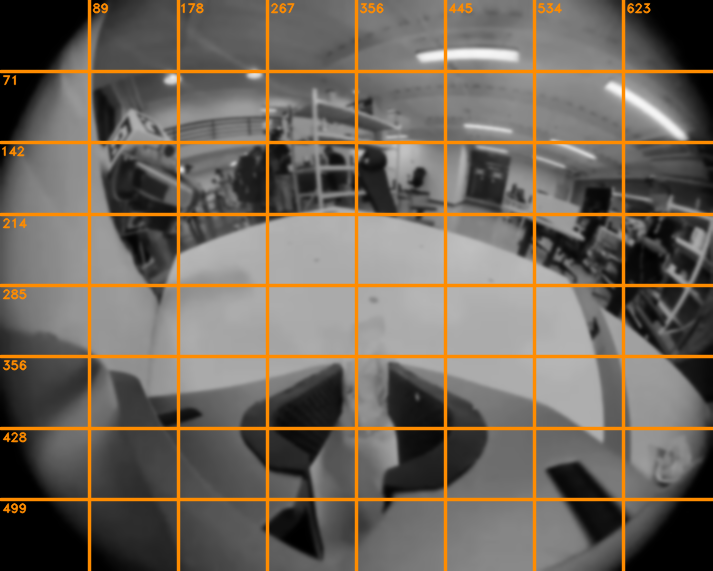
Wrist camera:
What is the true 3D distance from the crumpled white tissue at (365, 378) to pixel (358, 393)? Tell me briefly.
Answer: ~0.011 m
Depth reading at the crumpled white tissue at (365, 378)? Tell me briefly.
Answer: I'd estimate 0.095 m.
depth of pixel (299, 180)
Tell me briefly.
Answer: Somewhere near 2.331 m.
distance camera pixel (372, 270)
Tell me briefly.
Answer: 0.247 m.
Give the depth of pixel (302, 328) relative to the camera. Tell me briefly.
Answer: Close to 0.159 m.
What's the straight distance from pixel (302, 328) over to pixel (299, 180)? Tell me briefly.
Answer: Somewhere around 2.932 m.
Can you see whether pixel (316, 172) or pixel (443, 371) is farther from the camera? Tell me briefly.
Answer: It's pixel (316, 172).
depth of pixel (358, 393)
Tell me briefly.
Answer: Roughly 0.095 m.
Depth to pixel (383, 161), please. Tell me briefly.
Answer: That's 1.164 m.
